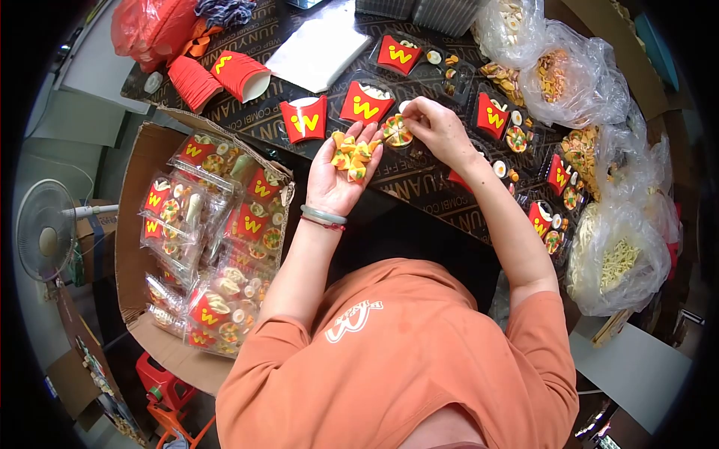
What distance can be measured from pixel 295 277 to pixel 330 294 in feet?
0.36

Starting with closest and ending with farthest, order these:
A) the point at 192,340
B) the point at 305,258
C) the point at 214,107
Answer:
the point at 305,258, the point at 214,107, the point at 192,340

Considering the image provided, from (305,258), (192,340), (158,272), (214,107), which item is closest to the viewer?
(305,258)

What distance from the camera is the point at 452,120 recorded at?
27.6 cm

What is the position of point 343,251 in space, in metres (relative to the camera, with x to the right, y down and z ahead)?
(-0.053, 0.056, 0.574)

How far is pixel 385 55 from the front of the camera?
12.90 inches

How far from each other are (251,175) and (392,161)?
367 millimetres

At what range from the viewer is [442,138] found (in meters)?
0.29

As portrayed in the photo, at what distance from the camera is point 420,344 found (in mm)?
203

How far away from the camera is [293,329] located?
275 millimetres

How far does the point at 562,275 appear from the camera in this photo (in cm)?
44.2

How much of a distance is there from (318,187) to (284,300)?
0.17 metres

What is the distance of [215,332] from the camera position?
441 millimetres

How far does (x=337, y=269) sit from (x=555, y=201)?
576 millimetres

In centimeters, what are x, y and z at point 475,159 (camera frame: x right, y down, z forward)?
(15.1, -9.6, 27.9)

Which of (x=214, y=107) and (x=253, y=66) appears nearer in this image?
(x=253, y=66)

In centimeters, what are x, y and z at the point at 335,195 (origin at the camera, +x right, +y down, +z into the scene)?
(-4.0, -4.5, 30.3)

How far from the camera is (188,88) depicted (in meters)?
0.30

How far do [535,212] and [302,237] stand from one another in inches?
17.64

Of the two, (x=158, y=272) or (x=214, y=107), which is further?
(x=158, y=272)

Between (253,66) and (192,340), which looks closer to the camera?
(253,66)

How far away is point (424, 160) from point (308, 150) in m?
0.20

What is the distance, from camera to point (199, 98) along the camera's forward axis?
12.07 inches
